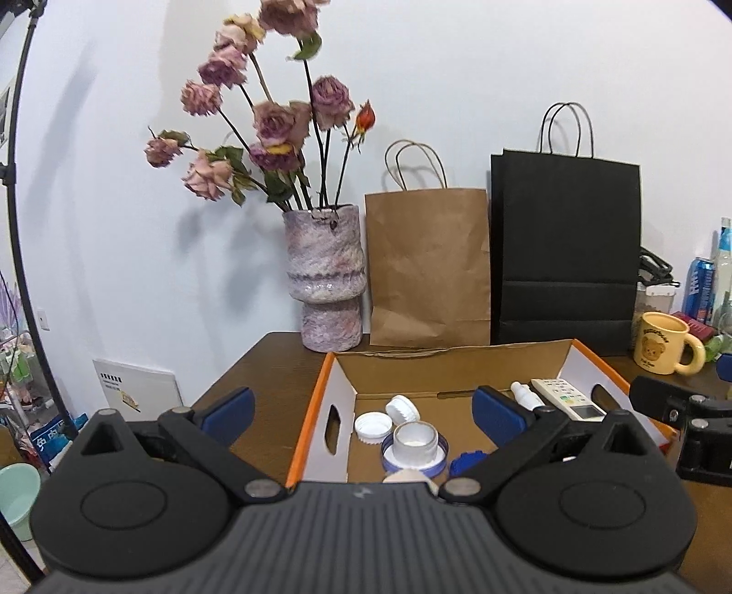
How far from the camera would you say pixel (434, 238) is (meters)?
Its depth is about 0.543 m.

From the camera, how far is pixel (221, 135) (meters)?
Around 0.608 m.

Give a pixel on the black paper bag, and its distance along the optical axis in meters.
(565, 247), 0.458 m

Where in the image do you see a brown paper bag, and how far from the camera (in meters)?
(427, 265), 0.553 m

